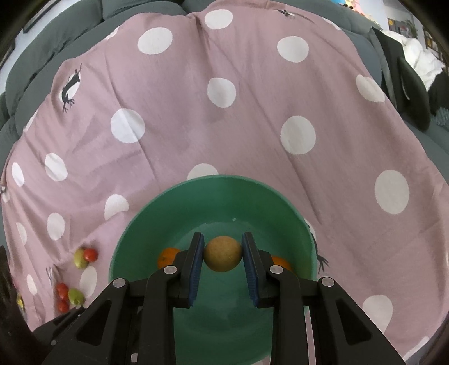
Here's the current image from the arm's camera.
If this photo were converted to a disparity image with closer points shown lighter, which would be darker, the orange at pixel x=165, y=259 or the round brownish-yellow fruit at pixel x=222, y=255?
A) the orange
B) the round brownish-yellow fruit
-> A) the orange
Would the orange at pixel x=165, y=259 need a longer hook than the round brownish-yellow fruit at pixel x=222, y=255 to pull it in to the camera?
A) no
B) yes
-> B) yes
